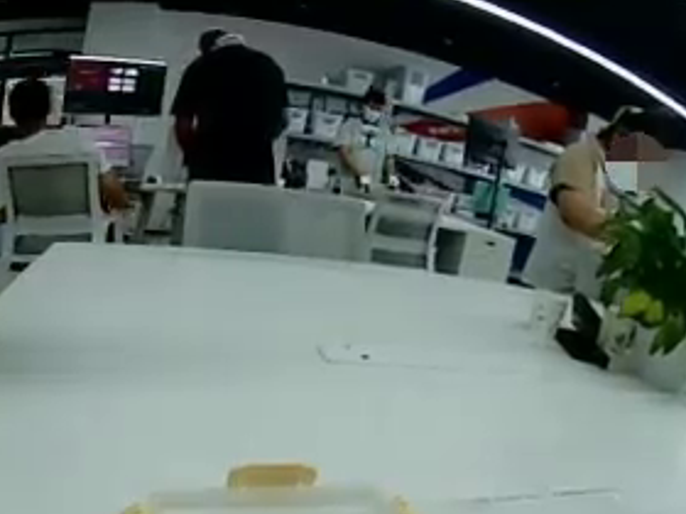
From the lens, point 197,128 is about 2.4 m away.
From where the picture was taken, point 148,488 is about 0.3 m away.
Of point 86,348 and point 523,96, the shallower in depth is point 86,348.
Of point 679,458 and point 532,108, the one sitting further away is point 532,108.
